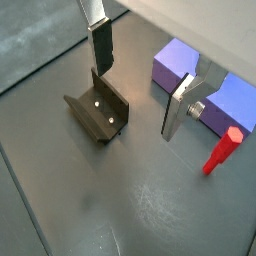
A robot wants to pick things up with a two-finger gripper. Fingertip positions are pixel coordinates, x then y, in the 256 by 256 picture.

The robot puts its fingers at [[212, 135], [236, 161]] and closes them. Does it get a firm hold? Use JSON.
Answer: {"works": true}

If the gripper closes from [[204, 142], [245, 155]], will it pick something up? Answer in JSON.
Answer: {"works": true}

